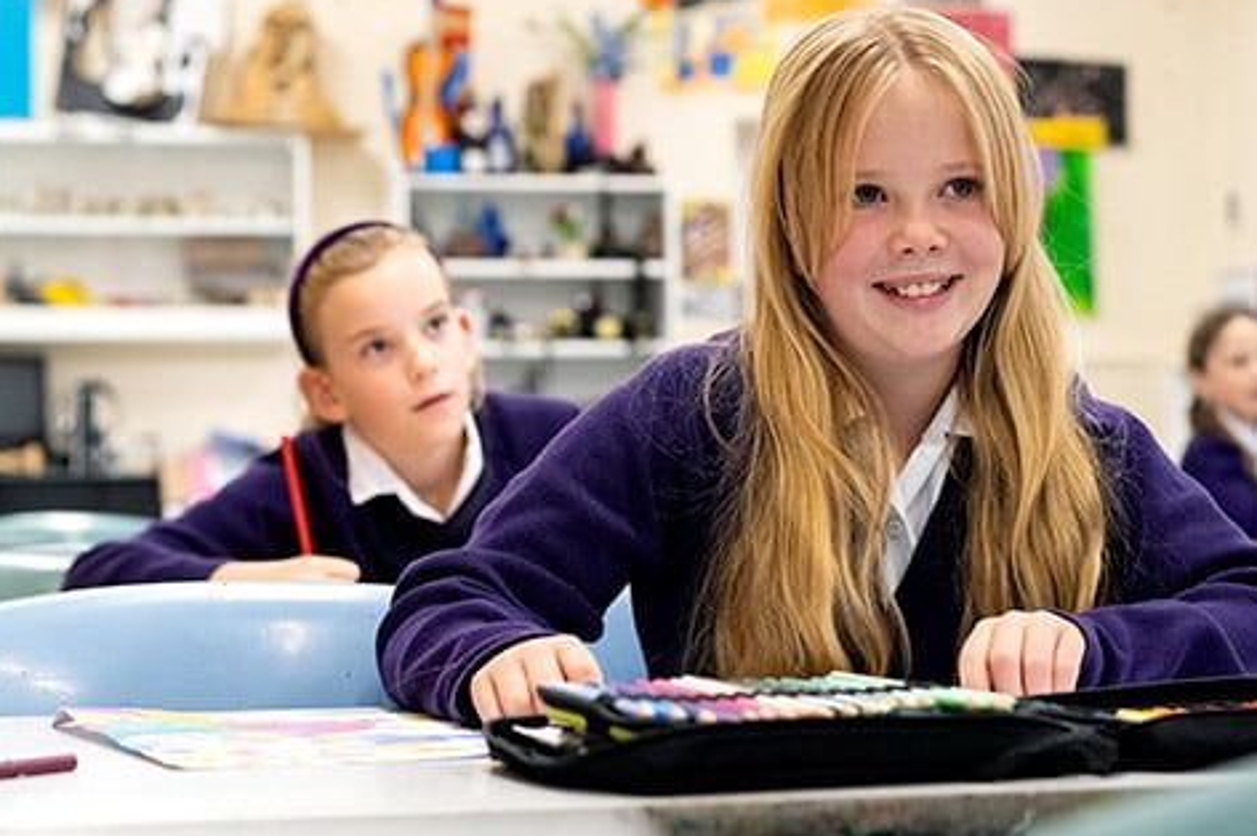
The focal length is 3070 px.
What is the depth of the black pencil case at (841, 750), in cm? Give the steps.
Edge pixels: (491, 757), (1115, 750)
True size ≈ 24.6 cm
Apparent size = √((1115 − 491)² + (757 − 750)²) = 624 px
Depth = focal length × true size / apparent size = 3070 × 24.6 / 624 = 121.0 cm
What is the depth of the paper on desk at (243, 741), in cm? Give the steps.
Edge pixels: (66, 733), (484, 736)
True size ≈ 20.1 cm
Apparent size = √((484 − 66)² + (736 − 733)²) = 418 px
Depth = focal length × true size / apparent size = 3070 × 20.1 / 418 = 147.6 cm
